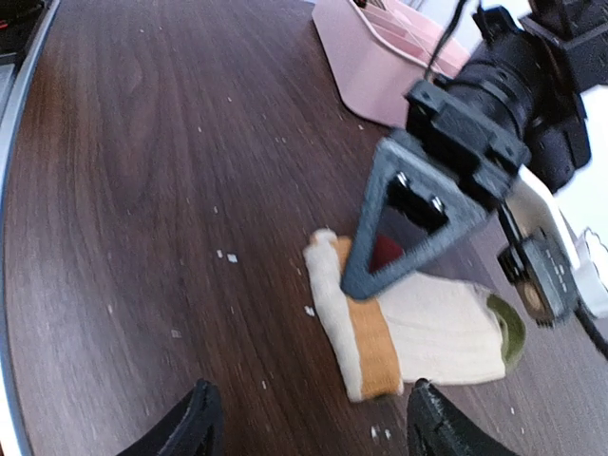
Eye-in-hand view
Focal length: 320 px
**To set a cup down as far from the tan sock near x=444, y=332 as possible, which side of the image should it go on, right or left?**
Left

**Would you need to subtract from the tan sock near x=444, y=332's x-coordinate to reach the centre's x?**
Yes

